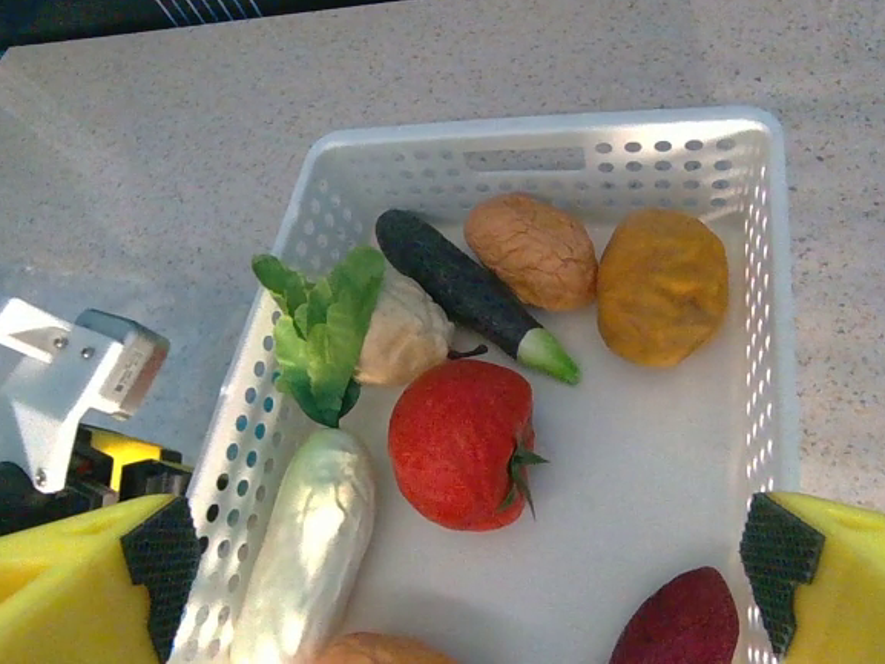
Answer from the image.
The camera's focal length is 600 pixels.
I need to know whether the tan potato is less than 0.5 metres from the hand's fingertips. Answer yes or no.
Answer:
yes
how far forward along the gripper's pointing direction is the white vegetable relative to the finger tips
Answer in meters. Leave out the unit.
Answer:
0.135
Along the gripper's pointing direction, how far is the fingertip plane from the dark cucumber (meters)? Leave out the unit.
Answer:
0.241
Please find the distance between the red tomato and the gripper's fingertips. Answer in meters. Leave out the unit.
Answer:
0.168
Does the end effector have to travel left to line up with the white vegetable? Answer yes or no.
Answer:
yes
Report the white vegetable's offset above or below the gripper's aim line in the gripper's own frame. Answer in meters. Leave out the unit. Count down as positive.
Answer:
+0.155
